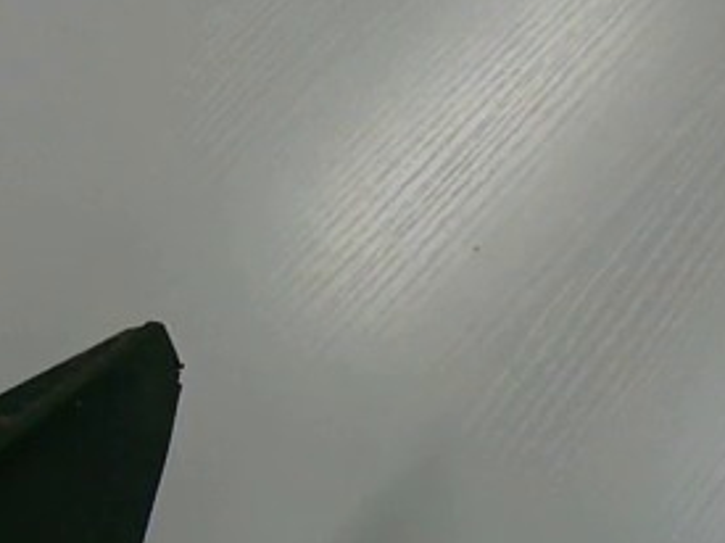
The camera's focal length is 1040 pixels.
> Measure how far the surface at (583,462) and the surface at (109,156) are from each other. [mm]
Approximately 184 mm.
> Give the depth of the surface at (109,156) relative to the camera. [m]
That's 0.340 m.
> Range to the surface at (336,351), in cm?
Roughly 34.0 cm.
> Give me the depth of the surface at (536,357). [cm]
34.6 cm.
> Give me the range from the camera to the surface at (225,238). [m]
Depth: 0.341 m.
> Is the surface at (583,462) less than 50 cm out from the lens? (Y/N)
Y
